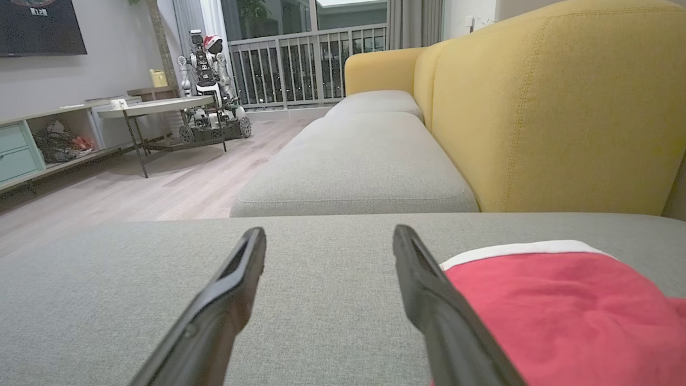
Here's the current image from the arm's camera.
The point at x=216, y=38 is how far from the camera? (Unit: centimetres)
344.1
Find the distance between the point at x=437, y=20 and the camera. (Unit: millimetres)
3448
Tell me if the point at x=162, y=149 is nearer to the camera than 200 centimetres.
No
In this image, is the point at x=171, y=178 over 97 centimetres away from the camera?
Yes
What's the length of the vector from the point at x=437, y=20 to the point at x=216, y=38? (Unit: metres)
2.369
